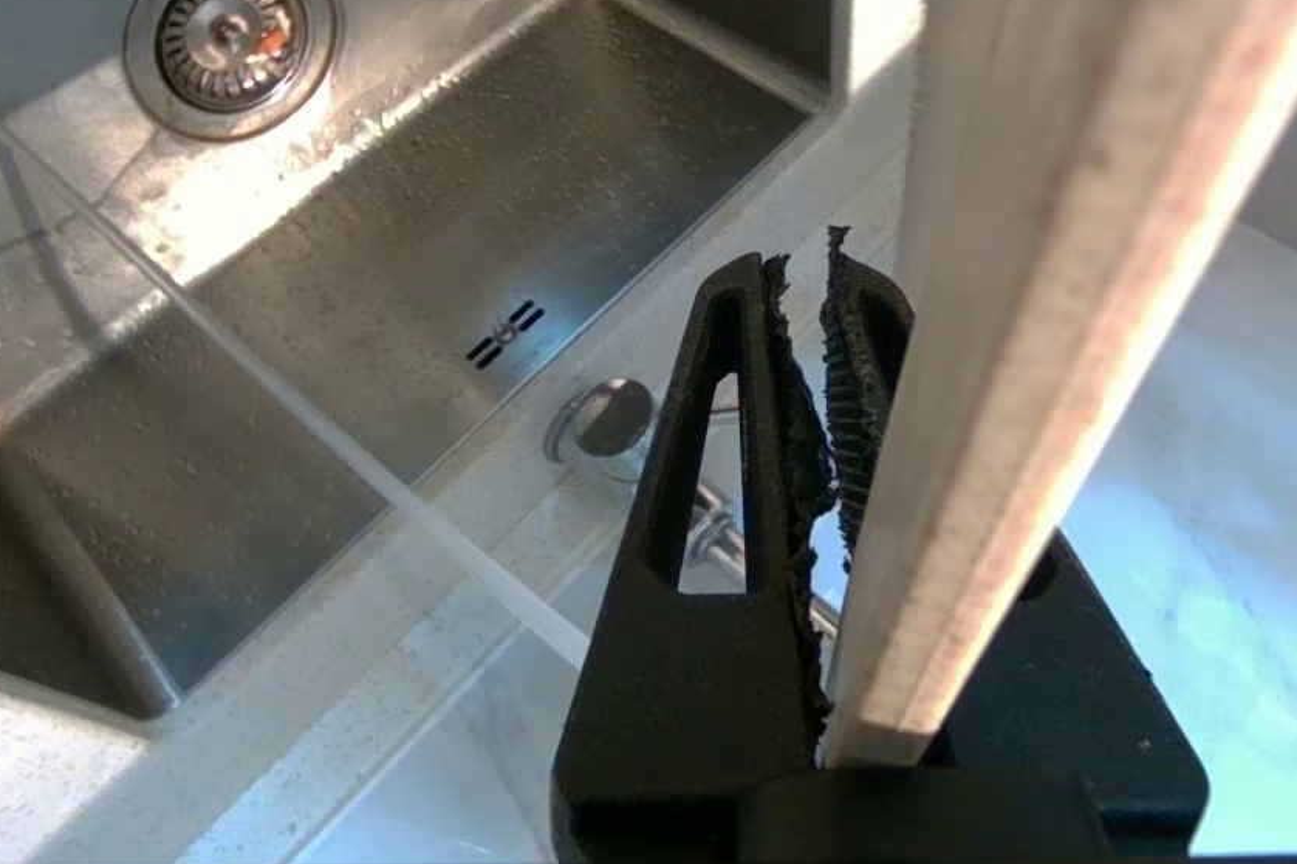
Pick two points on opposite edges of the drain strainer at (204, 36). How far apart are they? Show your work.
Physical span ≈ 11.1 cm
Edge pixels: (126, 36), (333, 36)
Apparent span = 333 - 126 = 207 px
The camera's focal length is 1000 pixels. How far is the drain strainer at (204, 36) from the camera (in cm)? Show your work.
Distance = focal length * physical span / apparent span = 1000 * 11.1 / 207 = 53.6 cm
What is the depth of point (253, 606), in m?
0.493
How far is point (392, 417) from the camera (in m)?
0.541
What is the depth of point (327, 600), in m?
0.495
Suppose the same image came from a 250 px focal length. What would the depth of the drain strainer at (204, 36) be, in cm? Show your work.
Distance = focal length * physical span / apparent span = 250 * 11.1 / 207 = 13.4 cm
